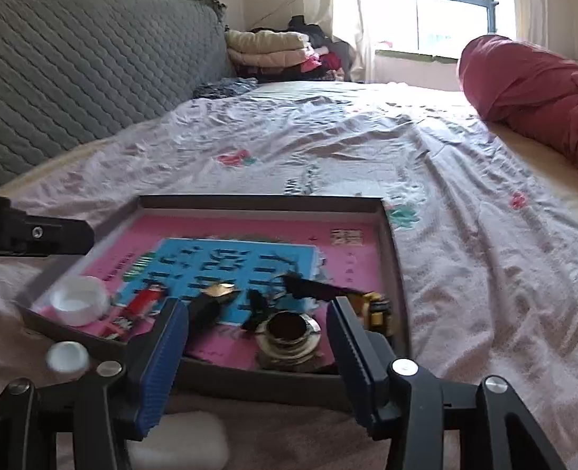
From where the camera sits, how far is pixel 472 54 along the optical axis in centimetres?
79.0

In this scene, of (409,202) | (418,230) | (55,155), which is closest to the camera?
(418,230)

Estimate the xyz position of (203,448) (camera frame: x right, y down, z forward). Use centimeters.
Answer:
(-4.4, 11.7, 14.5)

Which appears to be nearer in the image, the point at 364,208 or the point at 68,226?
the point at 68,226

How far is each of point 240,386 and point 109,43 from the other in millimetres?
1144

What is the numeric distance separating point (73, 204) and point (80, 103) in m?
0.564

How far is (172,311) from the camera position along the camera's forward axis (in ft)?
0.341

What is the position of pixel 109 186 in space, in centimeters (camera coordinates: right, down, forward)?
(-29.9, -8.0, 48.0)

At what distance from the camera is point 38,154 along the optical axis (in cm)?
63.0

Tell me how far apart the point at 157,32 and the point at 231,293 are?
4.328 feet

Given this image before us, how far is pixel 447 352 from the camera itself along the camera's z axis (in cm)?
19.7

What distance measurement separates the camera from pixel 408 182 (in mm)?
471

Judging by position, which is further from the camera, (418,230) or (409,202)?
(409,202)

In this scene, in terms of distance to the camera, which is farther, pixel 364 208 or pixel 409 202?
pixel 409 202

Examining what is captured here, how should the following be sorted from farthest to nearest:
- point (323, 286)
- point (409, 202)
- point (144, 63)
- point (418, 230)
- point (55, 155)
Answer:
1. point (144, 63)
2. point (55, 155)
3. point (409, 202)
4. point (418, 230)
5. point (323, 286)

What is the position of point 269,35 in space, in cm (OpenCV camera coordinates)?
(-9.8, -120.8, 170.6)

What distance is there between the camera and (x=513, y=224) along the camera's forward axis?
34.4cm

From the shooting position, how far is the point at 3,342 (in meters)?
0.184

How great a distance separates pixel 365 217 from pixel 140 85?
105.5 cm

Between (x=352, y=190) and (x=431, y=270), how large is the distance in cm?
20.5

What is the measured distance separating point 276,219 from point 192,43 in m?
1.403

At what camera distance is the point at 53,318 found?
0.722 ft

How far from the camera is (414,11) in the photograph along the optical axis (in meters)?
2.651
